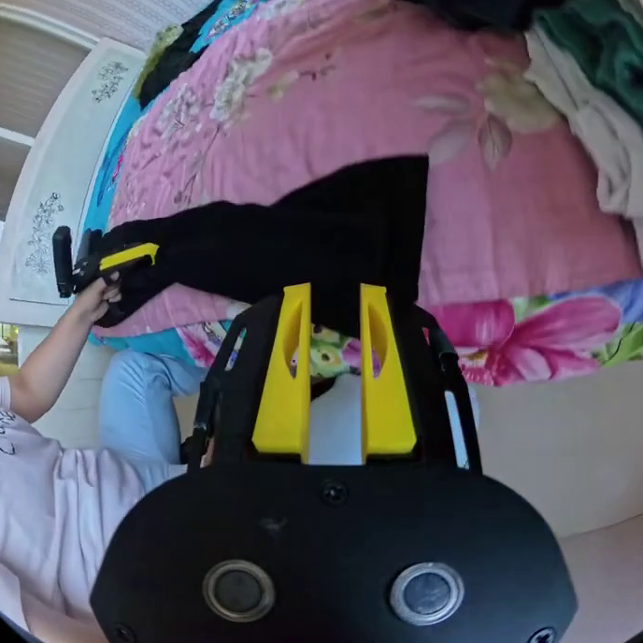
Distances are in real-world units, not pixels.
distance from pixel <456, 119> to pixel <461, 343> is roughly 0.248 m
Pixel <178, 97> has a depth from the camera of 0.636 m.
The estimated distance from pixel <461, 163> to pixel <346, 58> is 0.281 m.
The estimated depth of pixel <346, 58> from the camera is 0.276 m.
